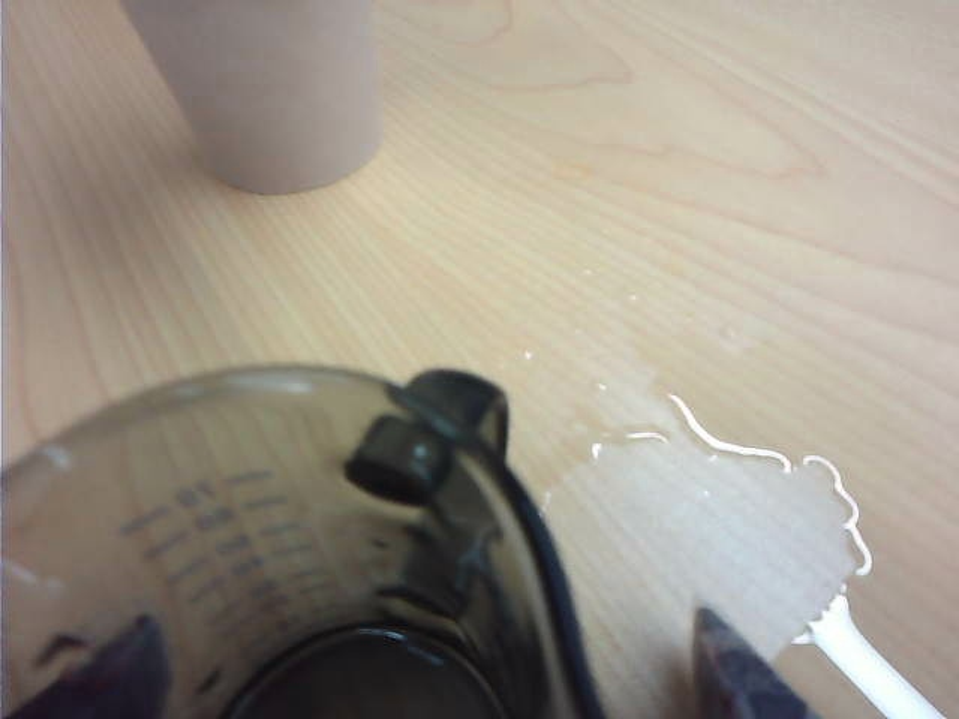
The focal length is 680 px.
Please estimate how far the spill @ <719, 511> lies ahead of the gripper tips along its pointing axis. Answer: 2.8 centimeters
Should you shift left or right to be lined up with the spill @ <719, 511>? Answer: Right
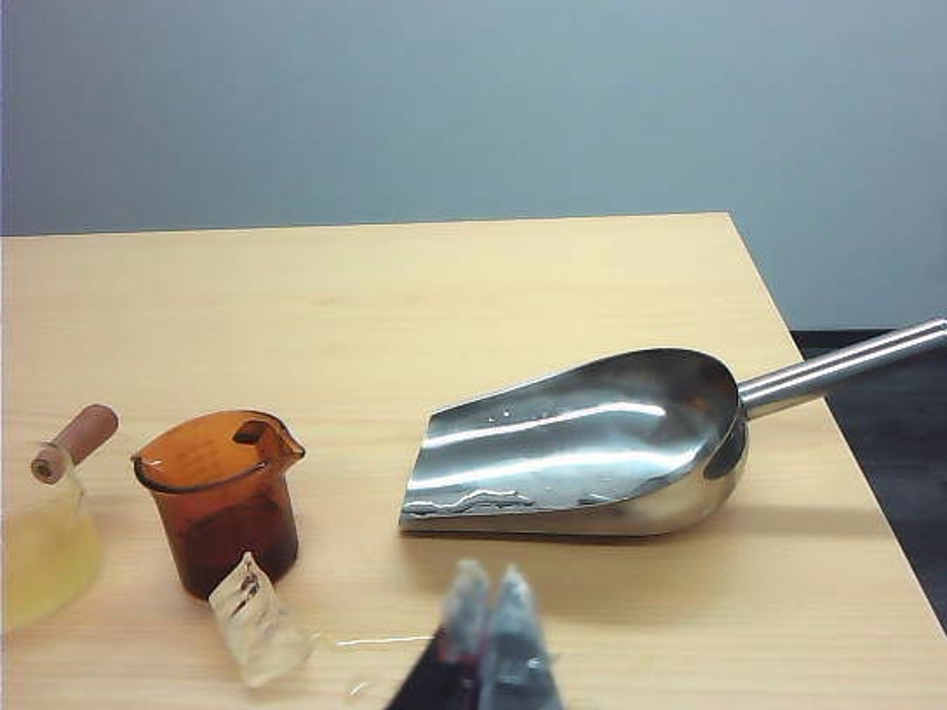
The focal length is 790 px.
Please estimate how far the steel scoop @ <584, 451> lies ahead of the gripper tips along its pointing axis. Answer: 22.8 centimeters
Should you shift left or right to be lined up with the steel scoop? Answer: Right
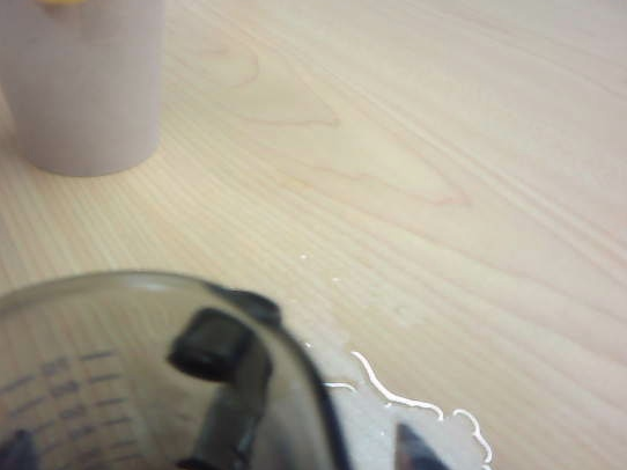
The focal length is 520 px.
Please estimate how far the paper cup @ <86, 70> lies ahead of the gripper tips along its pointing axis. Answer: 10.6 centimeters
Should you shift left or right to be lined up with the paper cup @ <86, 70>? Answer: Left
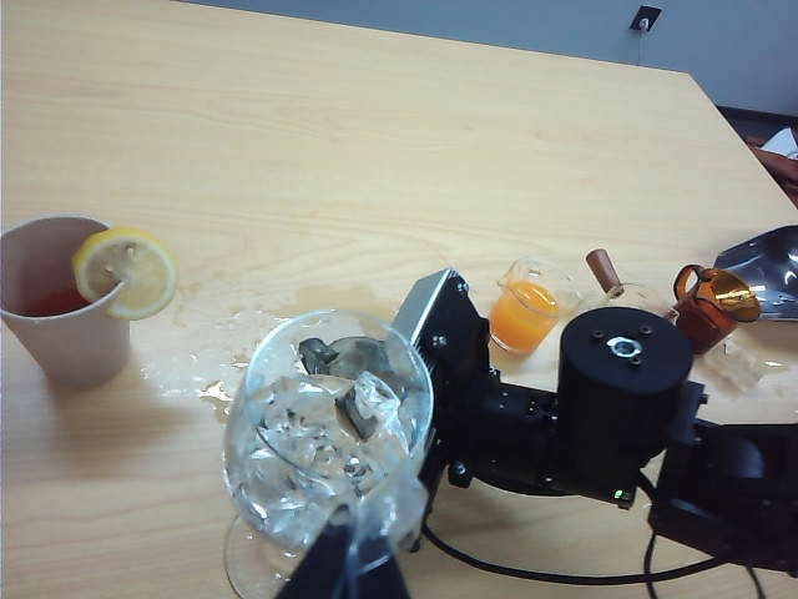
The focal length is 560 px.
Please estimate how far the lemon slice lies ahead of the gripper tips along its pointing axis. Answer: 21.5 centimeters
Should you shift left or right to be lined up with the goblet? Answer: Left
